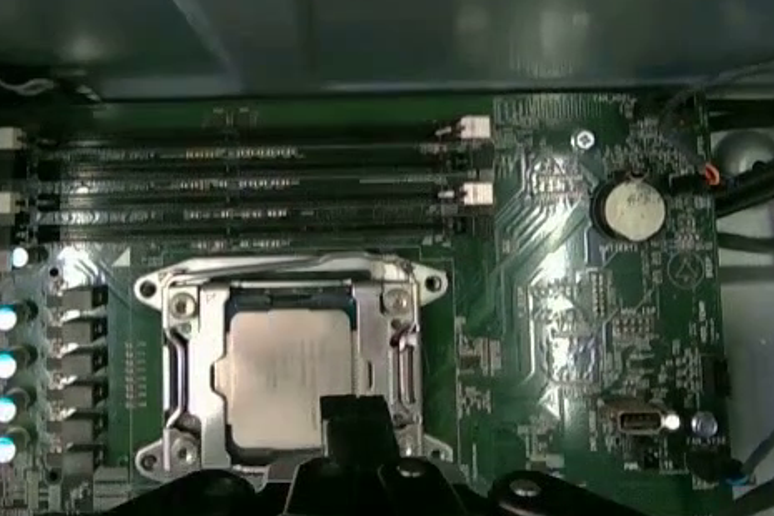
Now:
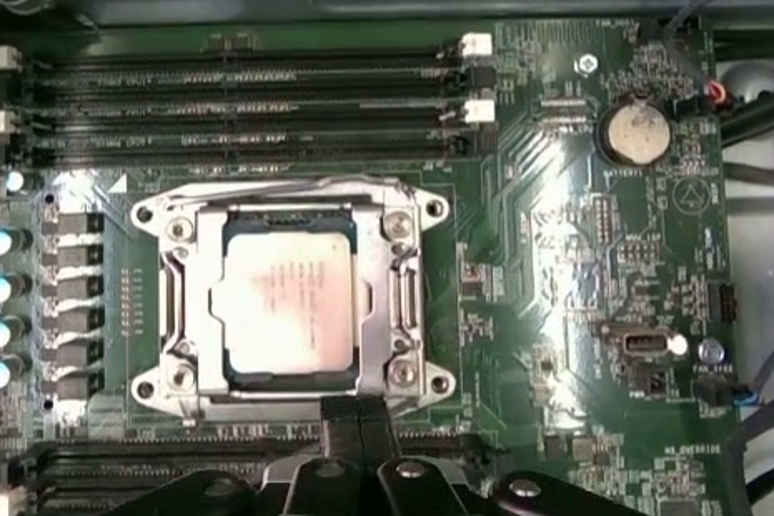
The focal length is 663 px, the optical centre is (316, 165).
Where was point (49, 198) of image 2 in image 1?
[53, 272]
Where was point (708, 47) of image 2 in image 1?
[703, 121]
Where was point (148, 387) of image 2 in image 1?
[152, 459]
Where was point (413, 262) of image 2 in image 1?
[412, 338]
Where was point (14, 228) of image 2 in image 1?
[19, 302]
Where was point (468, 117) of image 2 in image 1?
[467, 199]
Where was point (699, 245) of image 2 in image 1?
[693, 318]
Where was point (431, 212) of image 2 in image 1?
[430, 287]
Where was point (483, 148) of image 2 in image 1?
[481, 228]
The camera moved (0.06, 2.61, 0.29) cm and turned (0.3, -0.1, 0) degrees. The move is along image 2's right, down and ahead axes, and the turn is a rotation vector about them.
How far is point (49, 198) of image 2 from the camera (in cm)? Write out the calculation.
Match in image 1: (53, 272)
Lens distortion: small
Without the rotation = (53, 272) rotated by (-0.3, 0.1, 0) degrees = (54, 275)
Parallax in y = 275 − 198 = 77 px
Pixels from centre = 275 − 165 = 110 px
Depth = (focal length × move down − pixels from centre × move ahead) ÷ parallax = (663 × 2.61 − 110 × 0.29) ÷ 77 = (1730.43 − 31.9) ÷ 77 = 1698.53 ÷ 77 = 22.1 cm
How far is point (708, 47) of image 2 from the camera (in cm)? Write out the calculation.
Match in image 1: (703, 121)
Lens distortion: small
Without the rotation = (703, 121) rotated by (-0.3, 0.1, 0) degrees = (704, 124)
Parallax in y = 124 − 47 = 77 px
Pixels from centre = 124 − 165 = -41 px
Depth = (focal length × move down − pixels from centre × move ahead) ÷ parallax = (663 × 2.61 − (-41) × 0.29) ÷ 77 = (1730.43 − (-11.89)) ÷ 77 = 1742.32 ÷ 77 = 22.6 cm
